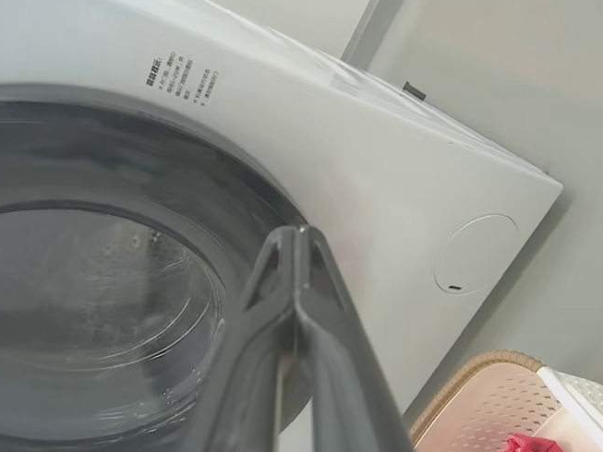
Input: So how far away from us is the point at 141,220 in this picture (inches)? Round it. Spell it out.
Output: Fifteen inches
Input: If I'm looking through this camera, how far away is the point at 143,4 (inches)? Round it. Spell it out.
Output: Thirteen inches
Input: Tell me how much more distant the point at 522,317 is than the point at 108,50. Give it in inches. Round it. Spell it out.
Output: Nine inches
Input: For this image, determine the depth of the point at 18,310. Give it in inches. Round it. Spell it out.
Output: Eighteen inches
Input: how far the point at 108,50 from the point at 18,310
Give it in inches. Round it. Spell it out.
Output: Eleven inches
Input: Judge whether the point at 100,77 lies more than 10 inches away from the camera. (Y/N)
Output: Y
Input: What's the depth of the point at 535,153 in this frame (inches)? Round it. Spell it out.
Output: Twenty-four inches
